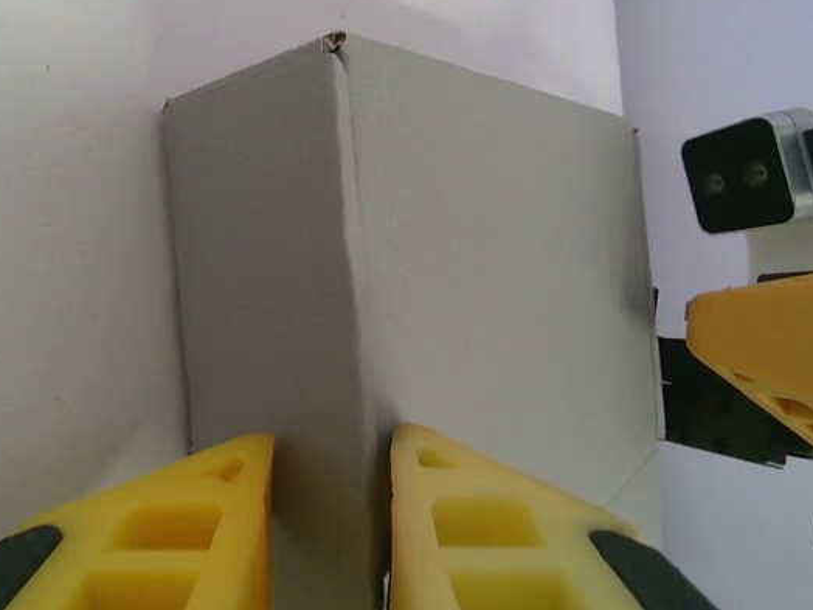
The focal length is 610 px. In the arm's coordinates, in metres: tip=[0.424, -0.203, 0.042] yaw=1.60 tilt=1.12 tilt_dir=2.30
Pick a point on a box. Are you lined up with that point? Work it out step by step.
Box: at (480, 270)
Spot straight below the gripper: (331, 464)
Error right in the image ≈ 0.037 m
Error up in the image ≈ 0.032 m
Image right, in the arm's axes = (cos(yaw), sin(yaw)) = (cos(1.60), sin(1.60)) = (-0.029, 1.000)
Image up, in the arm's axes = (-sin(yaw), cos(yaw)) = (-1.000, -0.029)
Move = error right × image right + error up × image up = 0.037 × (-0.029, 1.000) + 0.032 × (-1.000, -0.029) = (-0.033, 0.036) m
Target = tip + move = (0.424, -0.203) + (-0.033, 0.036) = (0.391, -0.167) m
Length of the move = √((-0.033)² + 0.036²) = 0.049 m
Lined up (within 0.02 m)? 0.049 ≥ 0.02, so no
